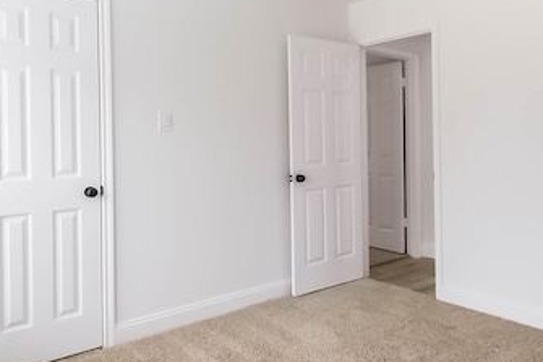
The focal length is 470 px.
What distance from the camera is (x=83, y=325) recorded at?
278 cm

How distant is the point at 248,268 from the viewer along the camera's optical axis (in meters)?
3.45

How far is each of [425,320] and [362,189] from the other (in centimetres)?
127

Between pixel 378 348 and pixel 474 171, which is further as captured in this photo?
pixel 474 171

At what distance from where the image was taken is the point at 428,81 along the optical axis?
459cm

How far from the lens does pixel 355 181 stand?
12.9 ft

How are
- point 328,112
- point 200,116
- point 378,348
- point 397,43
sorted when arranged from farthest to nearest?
point 397,43 → point 328,112 → point 200,116 → point 378,348

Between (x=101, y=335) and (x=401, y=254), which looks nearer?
(x=101, y=335)

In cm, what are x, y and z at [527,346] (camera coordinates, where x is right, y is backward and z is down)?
(144, -260, 92)

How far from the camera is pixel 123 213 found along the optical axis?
2871 millimetres

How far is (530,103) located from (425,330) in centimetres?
156

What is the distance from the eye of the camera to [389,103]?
4.84m

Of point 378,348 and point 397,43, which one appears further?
point 397,43

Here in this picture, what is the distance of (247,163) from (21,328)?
1629 millimetres

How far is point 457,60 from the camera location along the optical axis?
317cm

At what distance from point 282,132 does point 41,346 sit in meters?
2.01

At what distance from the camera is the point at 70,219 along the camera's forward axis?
8.87ft

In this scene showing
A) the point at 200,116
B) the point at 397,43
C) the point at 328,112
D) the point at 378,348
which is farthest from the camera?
the point at 397,43

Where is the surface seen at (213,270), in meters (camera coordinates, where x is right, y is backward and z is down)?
(-0.38, -3.27, 0.59)

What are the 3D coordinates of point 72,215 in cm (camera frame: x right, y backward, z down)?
(-109, -271, 18)

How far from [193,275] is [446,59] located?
2.30 metres

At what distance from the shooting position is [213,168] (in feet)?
10.6

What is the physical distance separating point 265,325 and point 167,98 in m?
1.56
